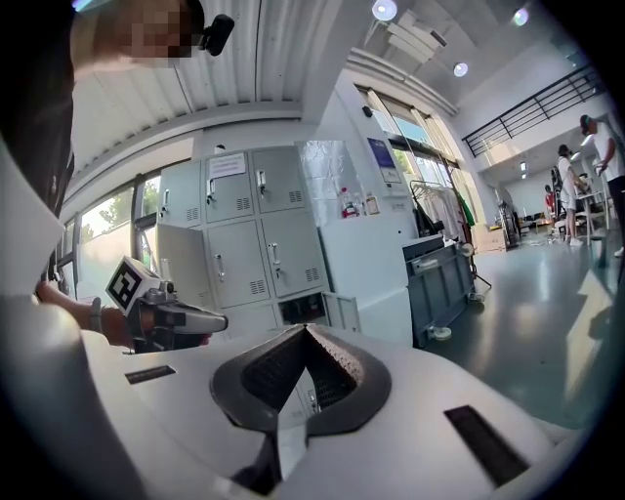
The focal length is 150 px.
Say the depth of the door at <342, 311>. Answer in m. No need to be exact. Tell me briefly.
Roughly 0.65 metres.

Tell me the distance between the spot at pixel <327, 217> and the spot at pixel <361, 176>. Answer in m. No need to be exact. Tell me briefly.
Somewhere around 0.96 metres.

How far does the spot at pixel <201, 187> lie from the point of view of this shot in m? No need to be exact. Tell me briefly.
About 0.68 metres.

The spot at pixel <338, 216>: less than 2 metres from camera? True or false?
true

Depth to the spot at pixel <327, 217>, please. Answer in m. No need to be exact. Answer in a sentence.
It's about 0.93 metres away.

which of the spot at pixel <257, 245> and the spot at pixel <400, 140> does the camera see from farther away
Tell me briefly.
the spot at pixel <400, 140>

